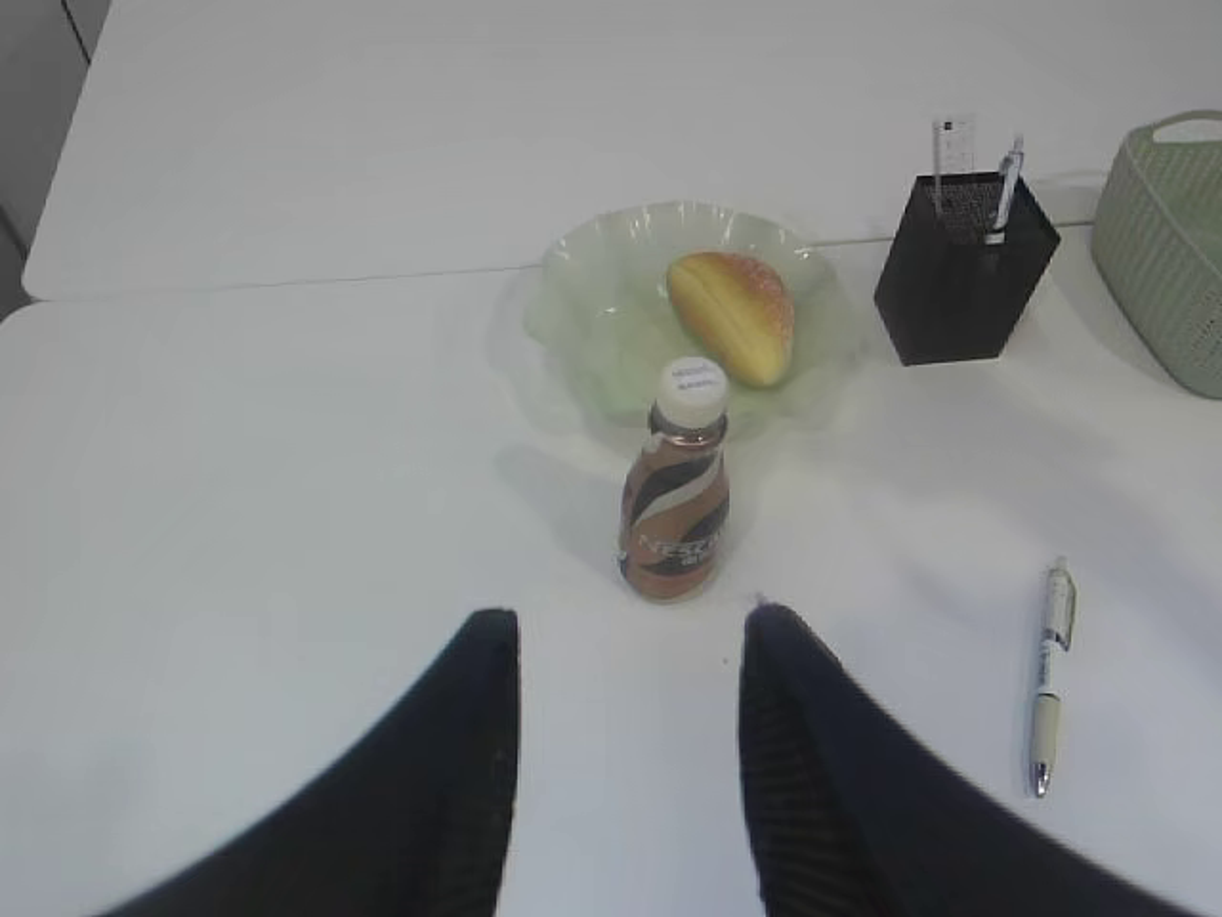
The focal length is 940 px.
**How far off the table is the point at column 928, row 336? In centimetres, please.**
2.6 cm

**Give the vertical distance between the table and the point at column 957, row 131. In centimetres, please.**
12.5 cm

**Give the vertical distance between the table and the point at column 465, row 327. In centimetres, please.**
0.0 cm

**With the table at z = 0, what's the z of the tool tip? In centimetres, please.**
36.2 cm

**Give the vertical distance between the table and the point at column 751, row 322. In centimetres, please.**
5.1 cm

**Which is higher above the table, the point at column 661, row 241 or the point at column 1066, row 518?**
the point at column 661, row 241

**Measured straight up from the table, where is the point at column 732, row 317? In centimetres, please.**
4.9 cm

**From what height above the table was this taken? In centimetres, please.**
47.6 cm

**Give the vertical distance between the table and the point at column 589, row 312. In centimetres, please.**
1.6 cm

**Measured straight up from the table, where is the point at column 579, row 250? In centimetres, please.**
4.1 cm

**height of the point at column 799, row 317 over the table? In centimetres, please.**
3.0 cm

